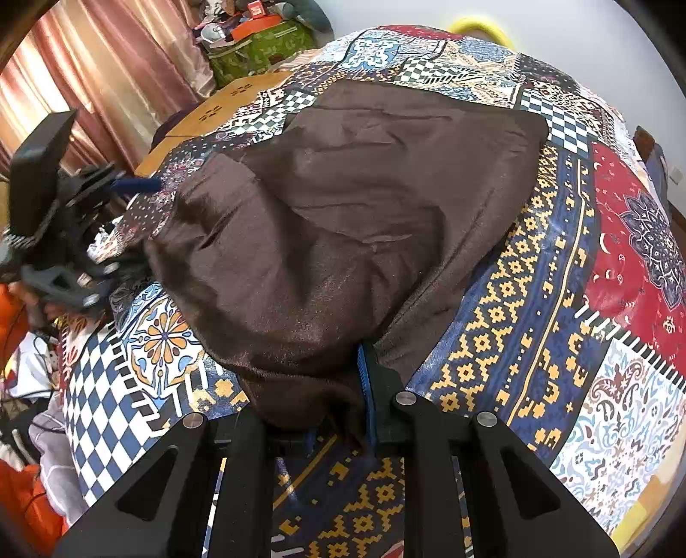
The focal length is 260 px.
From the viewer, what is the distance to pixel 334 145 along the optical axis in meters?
0.20

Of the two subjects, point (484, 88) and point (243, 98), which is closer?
point (484, 88)

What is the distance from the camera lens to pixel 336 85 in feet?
0.84

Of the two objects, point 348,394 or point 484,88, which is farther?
point 484,88

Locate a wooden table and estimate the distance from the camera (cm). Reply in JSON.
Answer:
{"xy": [223, 107], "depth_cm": 58.4}

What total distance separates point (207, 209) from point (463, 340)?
17.8 centimetres

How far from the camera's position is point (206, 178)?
7.05 inches

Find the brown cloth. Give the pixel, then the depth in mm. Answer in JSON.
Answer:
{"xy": [365, 214], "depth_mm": 153}

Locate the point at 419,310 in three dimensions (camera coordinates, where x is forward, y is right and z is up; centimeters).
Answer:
(12.2, 4.0, -1.3)

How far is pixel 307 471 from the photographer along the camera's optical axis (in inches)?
3.59

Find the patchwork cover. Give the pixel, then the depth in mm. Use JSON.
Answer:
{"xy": [535, 322], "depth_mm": 118}

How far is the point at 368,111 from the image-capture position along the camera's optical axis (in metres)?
0.21

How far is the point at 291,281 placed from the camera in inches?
4.55

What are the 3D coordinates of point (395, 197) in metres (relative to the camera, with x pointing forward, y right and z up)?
(0.154, 0.036, 0.053)

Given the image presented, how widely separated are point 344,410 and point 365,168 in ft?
0.49

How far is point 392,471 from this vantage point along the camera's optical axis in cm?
9.3

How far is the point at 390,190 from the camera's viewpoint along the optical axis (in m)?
0.16

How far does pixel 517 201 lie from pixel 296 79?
0.55 meters

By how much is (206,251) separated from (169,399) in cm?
8.5

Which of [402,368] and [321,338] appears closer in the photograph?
[321,338]
